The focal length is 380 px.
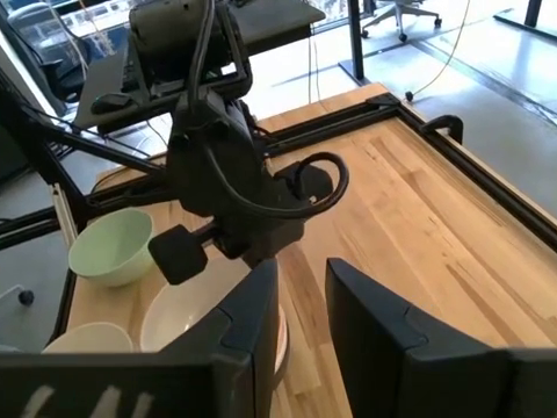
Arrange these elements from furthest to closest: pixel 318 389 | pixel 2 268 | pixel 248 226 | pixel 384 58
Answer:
pixel 384 58, pixel 2 268, pixel 318 389, pixel 248 226

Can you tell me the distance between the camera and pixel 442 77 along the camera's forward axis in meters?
2.715

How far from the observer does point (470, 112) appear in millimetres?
2326

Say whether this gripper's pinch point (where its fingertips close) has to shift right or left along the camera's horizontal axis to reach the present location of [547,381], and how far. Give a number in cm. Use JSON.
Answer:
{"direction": "right", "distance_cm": 1.7}

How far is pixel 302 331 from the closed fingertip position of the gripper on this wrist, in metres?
0.434

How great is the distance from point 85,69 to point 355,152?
10.377 ft

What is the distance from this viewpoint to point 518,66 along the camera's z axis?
2593mm

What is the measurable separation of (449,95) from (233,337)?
2.809m

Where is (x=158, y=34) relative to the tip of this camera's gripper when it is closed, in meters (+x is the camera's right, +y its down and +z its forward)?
(-0.094, -0.144, 0.158)

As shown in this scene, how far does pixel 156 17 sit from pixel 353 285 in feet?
0.856

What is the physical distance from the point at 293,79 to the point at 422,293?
2.958 metres

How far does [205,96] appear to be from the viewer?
237mm

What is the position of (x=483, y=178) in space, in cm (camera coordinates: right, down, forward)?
(34.6, -5.2, 64.4)

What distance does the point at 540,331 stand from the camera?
452 mm

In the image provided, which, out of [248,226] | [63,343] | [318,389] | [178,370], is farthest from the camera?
[63,343]

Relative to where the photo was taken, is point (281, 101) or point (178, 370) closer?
point (178, 370)

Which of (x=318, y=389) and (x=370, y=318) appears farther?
(x=318, y=389)

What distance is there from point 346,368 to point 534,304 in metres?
0.502

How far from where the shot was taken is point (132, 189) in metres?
0.849

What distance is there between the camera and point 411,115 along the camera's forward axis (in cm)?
82.7

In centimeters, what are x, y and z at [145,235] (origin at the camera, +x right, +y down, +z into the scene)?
(-23.6, 4.6, 66.1)

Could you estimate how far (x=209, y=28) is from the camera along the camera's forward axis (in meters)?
0.260

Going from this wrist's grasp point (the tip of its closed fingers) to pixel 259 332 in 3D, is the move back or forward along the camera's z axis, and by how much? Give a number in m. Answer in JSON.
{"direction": "back", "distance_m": 0.045}

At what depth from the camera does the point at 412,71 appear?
287.8 cm

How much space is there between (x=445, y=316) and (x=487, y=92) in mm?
2427

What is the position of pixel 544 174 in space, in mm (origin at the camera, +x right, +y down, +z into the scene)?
(1262, -162, 1806)
